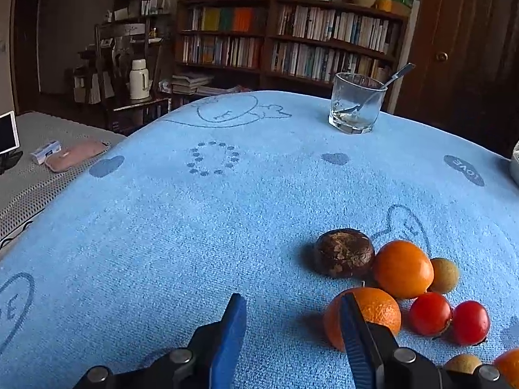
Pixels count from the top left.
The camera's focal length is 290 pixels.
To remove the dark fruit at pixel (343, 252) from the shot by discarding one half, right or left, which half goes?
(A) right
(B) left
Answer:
A
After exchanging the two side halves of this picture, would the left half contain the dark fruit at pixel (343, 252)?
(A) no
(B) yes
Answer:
B
